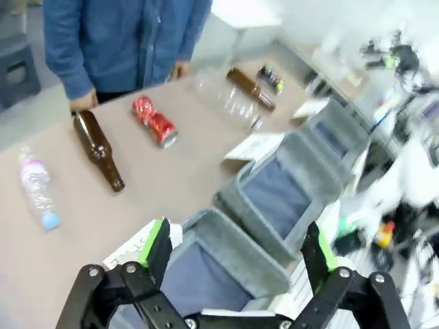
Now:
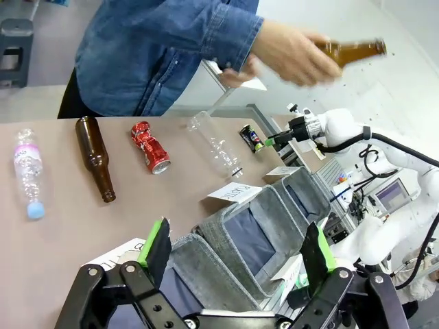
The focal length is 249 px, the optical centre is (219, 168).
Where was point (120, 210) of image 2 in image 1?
[132, 195]
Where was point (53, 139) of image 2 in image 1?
[54, 145]
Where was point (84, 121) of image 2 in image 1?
[80, 117]
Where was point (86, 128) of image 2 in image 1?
[83, 124]
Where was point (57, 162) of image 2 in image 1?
[62, 165]
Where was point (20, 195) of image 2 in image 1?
[34, 210]
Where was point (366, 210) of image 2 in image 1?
[411, 134]
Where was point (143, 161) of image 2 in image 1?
[150, 137]
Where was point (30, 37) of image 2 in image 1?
[28, 47]
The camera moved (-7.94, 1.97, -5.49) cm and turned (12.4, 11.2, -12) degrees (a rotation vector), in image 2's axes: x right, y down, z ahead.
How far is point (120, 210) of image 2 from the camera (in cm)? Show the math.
Match in image 1: (132, 195)
Lens distortion: too large to triangulate
Depth ~ 47.8 cm
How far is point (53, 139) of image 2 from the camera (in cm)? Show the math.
Match in image 1: (54, 145)
Lens distortion: too large to triangulate
Depth ~ 44.8 cm
